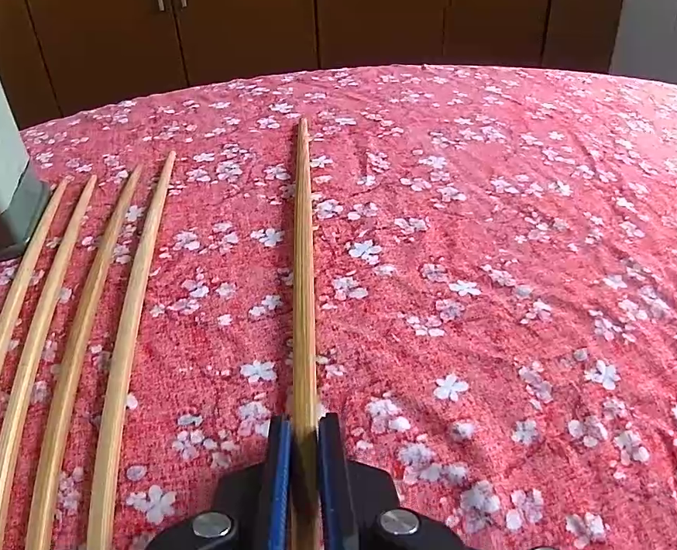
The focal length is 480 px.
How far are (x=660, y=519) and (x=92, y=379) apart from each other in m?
0.185

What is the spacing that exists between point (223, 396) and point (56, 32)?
4.233 ft

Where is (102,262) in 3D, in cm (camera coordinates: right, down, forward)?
(-9.1, -0.6, 17.0)

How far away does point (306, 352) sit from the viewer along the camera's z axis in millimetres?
145

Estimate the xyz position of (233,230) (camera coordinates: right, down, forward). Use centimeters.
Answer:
(-4.2, -1.8, 19.1)

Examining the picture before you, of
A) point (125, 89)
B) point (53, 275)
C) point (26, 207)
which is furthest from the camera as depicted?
point (125, 89)

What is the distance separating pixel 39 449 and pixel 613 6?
1.962m

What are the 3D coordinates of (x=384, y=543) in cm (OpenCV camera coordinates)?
(0.8, 4.3, 6.8)

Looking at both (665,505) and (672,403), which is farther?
(672,403)

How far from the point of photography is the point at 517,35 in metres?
1.378

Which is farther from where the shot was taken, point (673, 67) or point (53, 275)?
point (673, 67)

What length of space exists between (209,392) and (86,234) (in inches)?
4.19

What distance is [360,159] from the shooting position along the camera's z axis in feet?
0.752

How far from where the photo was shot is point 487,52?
140.8cm

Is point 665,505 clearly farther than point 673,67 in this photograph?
No

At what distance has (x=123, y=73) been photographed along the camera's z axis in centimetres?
113.7

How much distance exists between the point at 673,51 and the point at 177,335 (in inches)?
71.01

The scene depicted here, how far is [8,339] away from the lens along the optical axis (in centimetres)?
14.8

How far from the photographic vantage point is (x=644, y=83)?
356 mm

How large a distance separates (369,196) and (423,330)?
75mm

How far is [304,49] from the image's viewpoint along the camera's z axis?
49.68 inches

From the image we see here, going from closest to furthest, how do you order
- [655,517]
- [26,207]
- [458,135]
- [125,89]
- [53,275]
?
[655,517] → [53,275] → [26,207] → [458,135] → [125,89]

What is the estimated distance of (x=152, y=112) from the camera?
0.272 m
